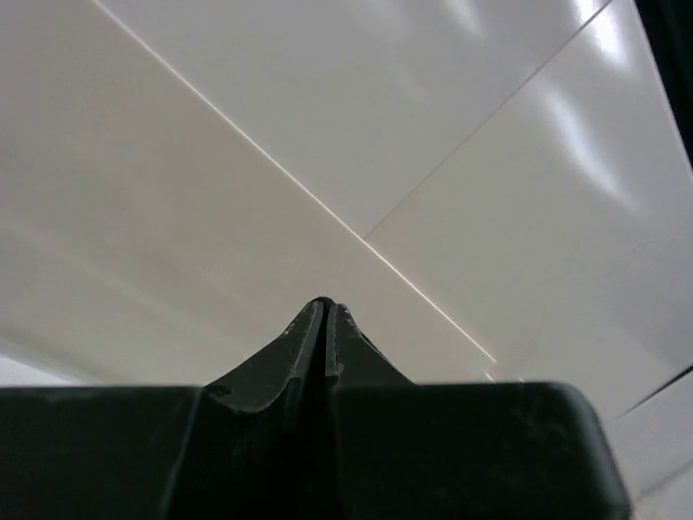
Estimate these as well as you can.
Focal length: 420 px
Operator: Pixel [493, 352] or pixel [105, 21]: which one is farther away from the camera?
Robot: pixel [493, 352]
Operator: Can you tell how far pixel [302, 321] is from the camera, in metres? Digits only.
Robot: 0.126
Operator: I want to know how far pixel [244, 299] is from the camera. Answer in metres. Digits only.
Robot: 0.796
Operator: How much further from the lens than pixel [352, 371] is pixel [588, 332], in metres? Digits only.
Robot: 0.990
Operator: How far is pixel [302, 321] from pixel [588, 332], in metres? Digits only.
Robot: 1.163
Operator: How far is pixel [130, 20] from where the picture was taken, in metres? Digits only.
Robot: 0.553
Operator: I want to know how far pixel [493, 352] is from pixel [105, 21]. Answer in metres. Digits only.
Robot: 0.989
